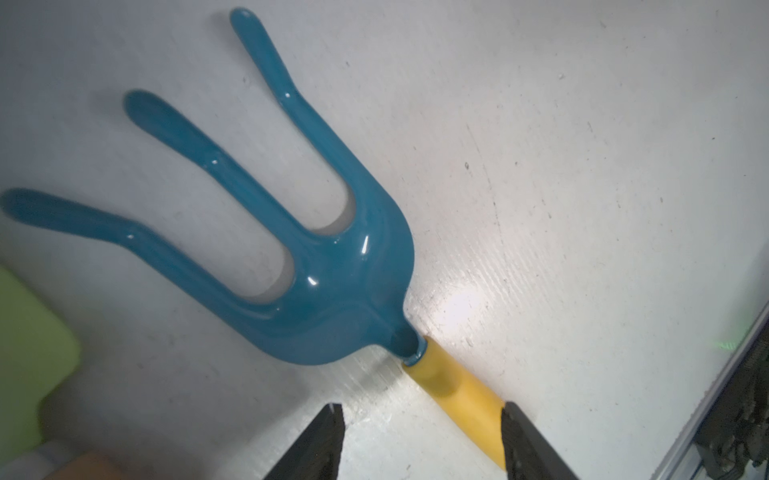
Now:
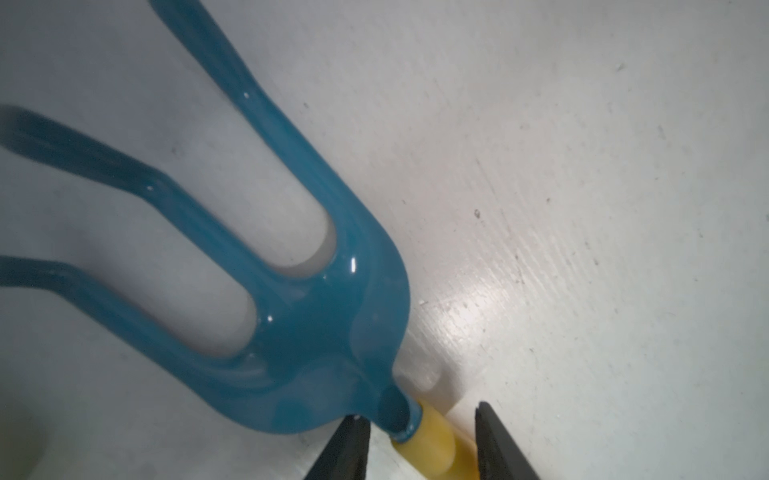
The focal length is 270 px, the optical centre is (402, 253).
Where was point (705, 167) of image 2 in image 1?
[618, 155]
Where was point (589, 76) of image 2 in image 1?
[541, 79]
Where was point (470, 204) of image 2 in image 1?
[462, 157]
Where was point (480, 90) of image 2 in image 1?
[470, 75]
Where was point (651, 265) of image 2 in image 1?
[587, 223]
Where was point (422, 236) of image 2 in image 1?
[427, 177]
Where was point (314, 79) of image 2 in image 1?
[356, 46]
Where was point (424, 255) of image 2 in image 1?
[428, 192]
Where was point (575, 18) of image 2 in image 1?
[531, 38]
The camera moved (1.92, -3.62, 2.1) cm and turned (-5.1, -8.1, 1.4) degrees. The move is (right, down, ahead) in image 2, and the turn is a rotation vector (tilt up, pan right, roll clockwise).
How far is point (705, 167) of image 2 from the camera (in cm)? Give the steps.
In image 1: (618, 155)
Lens distortion: small
Without the rotation = (618, 155) rotated by (5.1, 8.1, -1.4) degrees = (697, 103)
Shift in y = 103 - 167 = -64 px
Pixels from centre = 103 - 253 = -150 px
Depth = (focal length * move down - pixels from centre * move ahead) / shift = (270 * (-3.62) - (-150) * 2.1) / (-64) = (-977.4 - (-315)) / (-64) = -662.4 / (-64) = 10.3 cm
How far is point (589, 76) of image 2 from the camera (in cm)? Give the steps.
In image 1: (541, 79)
Lens distortion: small, but non-square pixels can throw off triangulation
Depth ~ 9.4 cm
